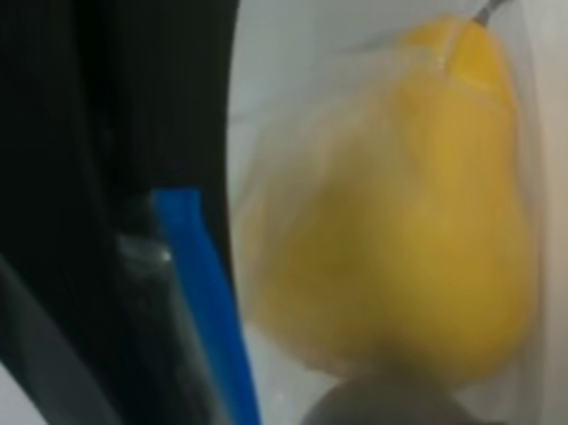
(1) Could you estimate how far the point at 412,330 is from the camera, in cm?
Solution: 20.2 cm.
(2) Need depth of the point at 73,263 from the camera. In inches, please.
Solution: I'd say 4.0 in.
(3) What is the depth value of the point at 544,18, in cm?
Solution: I'd estimate 24.0 cm.
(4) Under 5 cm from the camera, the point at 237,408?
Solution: No
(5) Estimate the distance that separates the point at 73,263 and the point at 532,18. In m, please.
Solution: Around 0.162 m.
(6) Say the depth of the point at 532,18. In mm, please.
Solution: About 242 mm from the camera.
